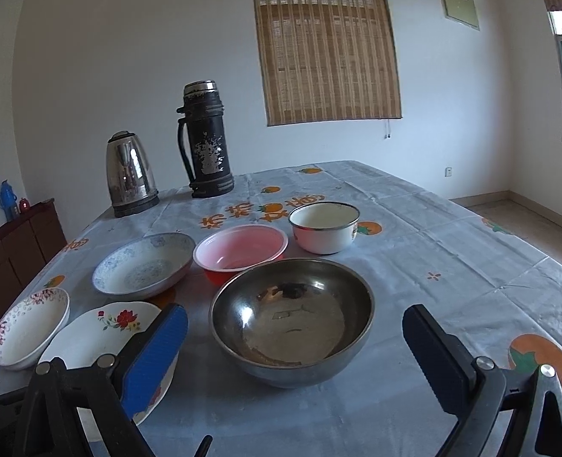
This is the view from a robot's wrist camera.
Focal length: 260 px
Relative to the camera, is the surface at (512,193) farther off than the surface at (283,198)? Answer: yes
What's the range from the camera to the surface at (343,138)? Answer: 202 centimeters
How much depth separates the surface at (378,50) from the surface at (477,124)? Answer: 32 centimeters
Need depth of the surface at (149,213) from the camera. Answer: 67 centimeters
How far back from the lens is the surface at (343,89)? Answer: 188 centimeters
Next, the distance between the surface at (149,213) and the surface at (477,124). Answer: 305 centimeters
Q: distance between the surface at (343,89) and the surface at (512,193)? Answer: 259 centimeters
